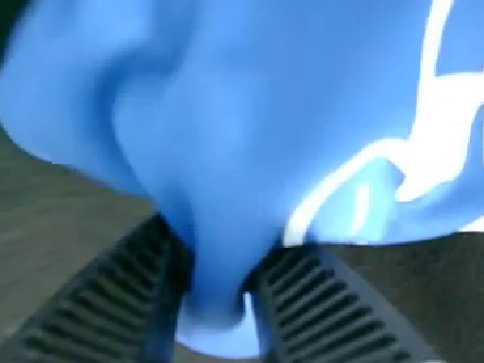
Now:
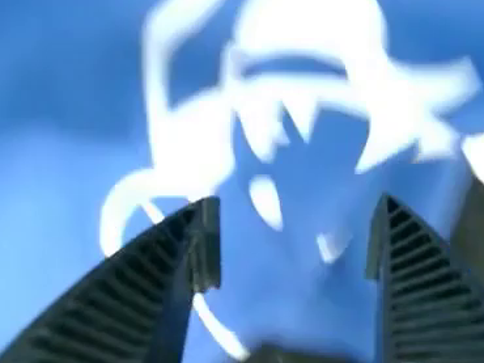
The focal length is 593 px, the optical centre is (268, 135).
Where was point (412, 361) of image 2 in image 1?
on the gripper
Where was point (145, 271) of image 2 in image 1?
on the gripper
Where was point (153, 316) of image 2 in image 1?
on the gripper
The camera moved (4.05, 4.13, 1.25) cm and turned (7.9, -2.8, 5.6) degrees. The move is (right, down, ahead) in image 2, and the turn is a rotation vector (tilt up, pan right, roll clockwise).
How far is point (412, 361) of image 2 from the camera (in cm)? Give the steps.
In image 1: it moves with the camera, so can't triangulate
Estimated depth ~ 8.5 cm
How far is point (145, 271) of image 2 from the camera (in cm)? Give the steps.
In image 1: it moves with the camera, so can't triangulate
Estimated depth ~ 10.8 cm
